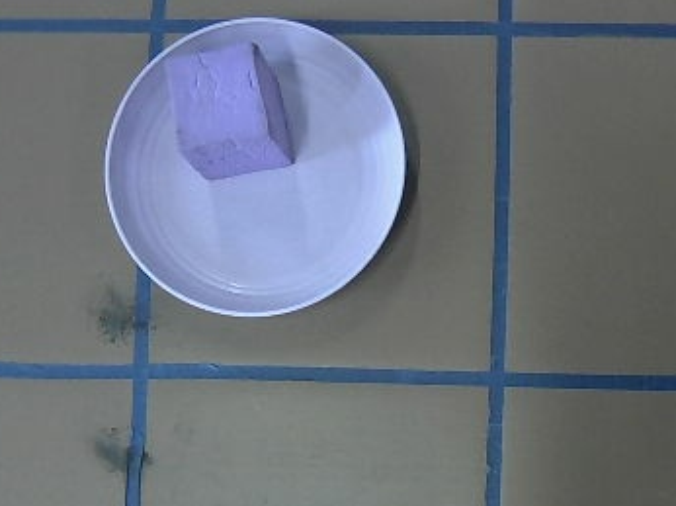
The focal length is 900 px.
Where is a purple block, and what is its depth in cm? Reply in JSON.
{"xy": [225, 88], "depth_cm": 55.5}
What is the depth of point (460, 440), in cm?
59.9
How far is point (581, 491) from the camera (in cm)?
59.4
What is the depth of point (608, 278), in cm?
60.2
